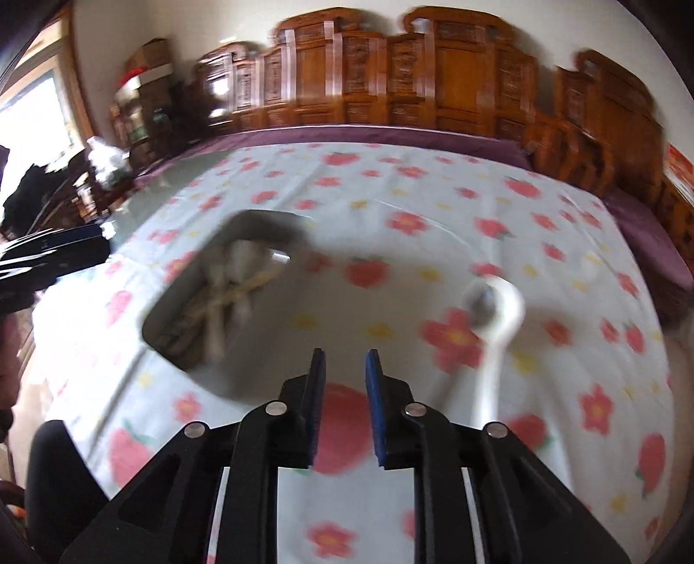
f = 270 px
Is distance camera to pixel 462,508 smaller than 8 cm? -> yes
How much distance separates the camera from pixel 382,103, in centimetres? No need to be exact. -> 100 cm, roughly.
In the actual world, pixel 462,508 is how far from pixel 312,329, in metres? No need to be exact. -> Around 0.23 m, point to point.
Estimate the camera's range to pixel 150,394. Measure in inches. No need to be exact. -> Pixel 150,394 sits about 9 in away.
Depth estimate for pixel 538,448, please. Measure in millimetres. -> Its depth is about 154 mm.
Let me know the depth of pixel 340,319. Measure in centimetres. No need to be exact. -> Approximately 27 cm.
